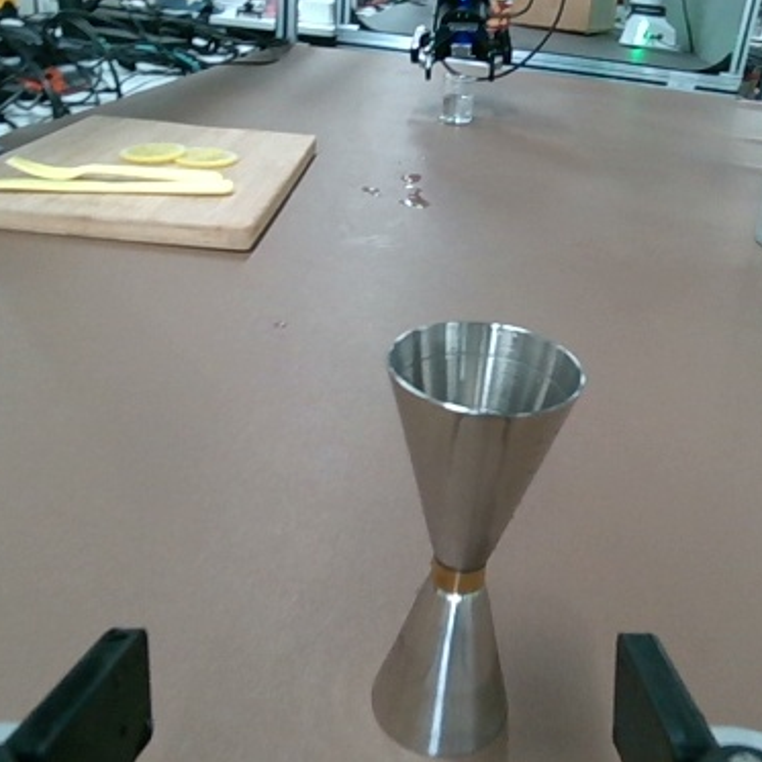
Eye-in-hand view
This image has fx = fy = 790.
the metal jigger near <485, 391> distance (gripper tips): 7.0 cm.
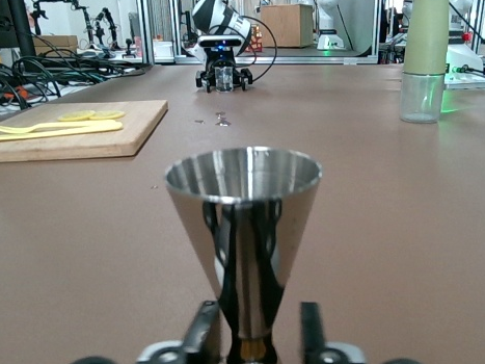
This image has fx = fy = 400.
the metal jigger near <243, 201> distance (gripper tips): 7.9 cm.
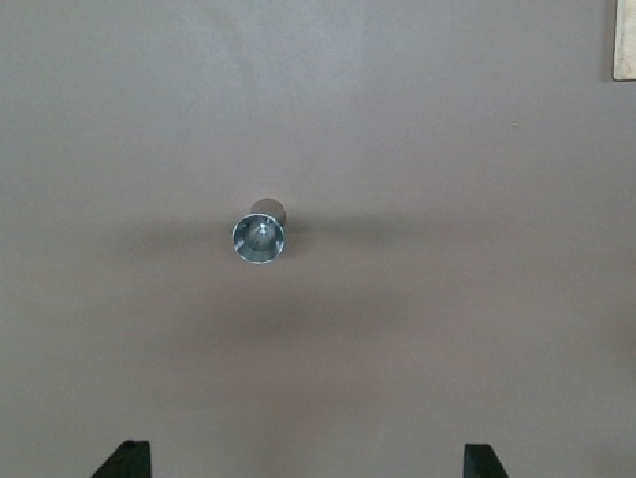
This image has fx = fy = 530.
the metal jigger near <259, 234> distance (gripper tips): 35.8 cm.
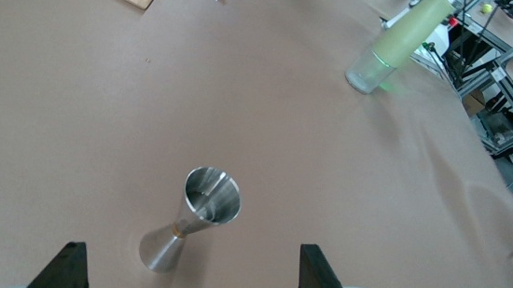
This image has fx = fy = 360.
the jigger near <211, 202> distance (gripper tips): 12.9 cm.
